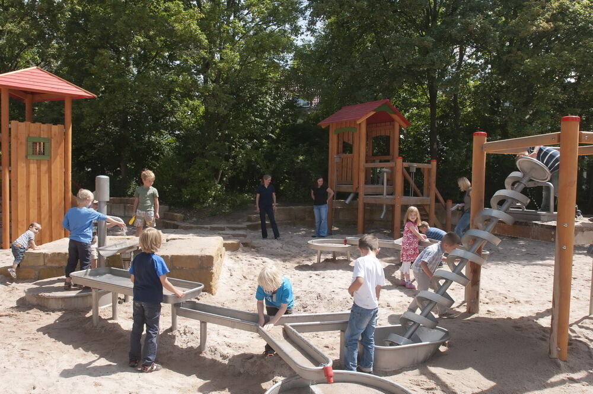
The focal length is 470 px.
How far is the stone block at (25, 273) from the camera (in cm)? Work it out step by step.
Opposite edges: (17, 274), (36, 274)
Real size ≈ 27.2 cm
Size in pixels = 36 − 17 = 19 px
Depth = focal length × real size ÷ size in pixels = 470 × 27.2 ÷ 19 = 672.8 cm
